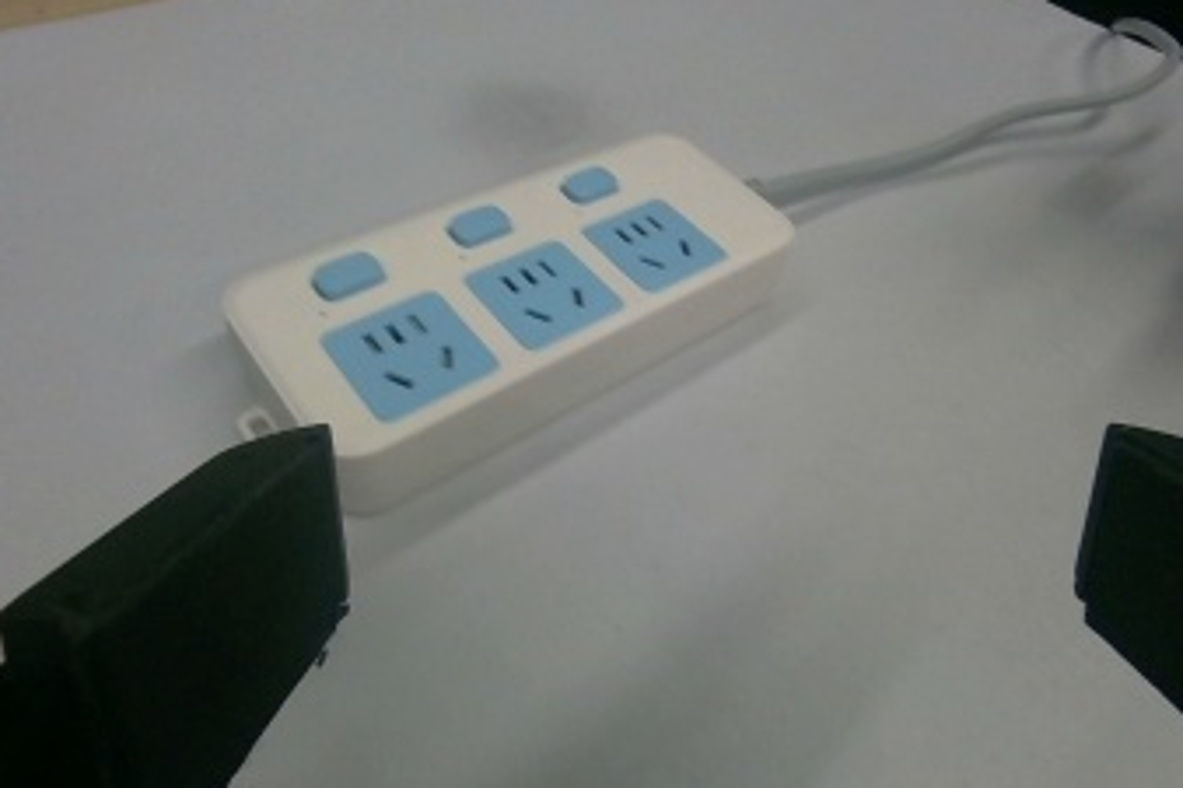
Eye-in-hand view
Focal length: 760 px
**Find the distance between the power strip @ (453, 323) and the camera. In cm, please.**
Roughly 20.3 cm.

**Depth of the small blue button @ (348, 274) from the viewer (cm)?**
Roughly 20.9 cm.

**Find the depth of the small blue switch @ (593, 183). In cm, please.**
Roughly 25.0 cm.

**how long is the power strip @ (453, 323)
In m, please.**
Roughly 0.177 m.

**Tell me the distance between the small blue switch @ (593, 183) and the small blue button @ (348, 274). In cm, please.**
Roughly 8.5 cm.

